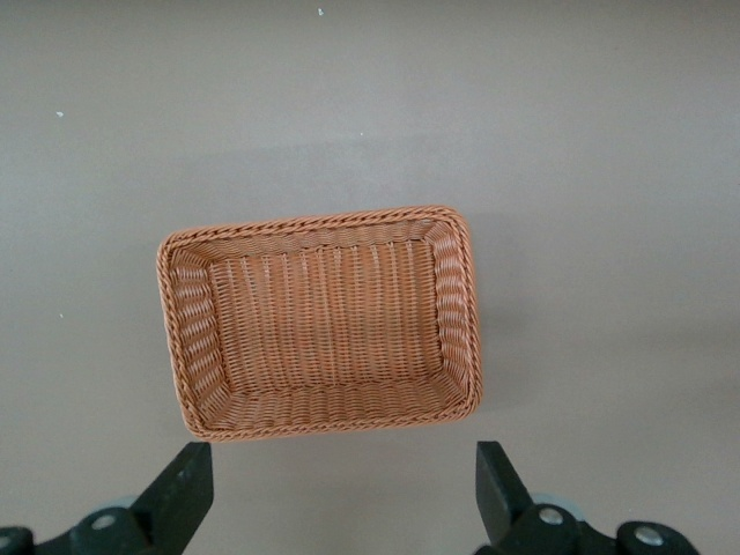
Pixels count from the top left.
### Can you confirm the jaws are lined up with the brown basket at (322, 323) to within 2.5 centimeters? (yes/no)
No

